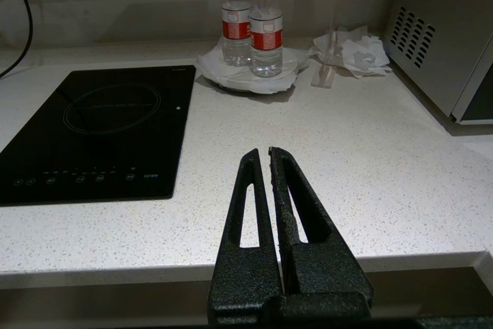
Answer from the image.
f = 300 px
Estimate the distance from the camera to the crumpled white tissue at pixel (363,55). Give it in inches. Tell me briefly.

The depth is 26.3 in.

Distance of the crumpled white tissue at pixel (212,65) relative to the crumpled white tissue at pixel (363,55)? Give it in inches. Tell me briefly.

I get 13.5 in.

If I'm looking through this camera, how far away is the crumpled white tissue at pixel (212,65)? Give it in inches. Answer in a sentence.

The crumpled white tissue at pixel (212,65) sits about 24.8 in away.

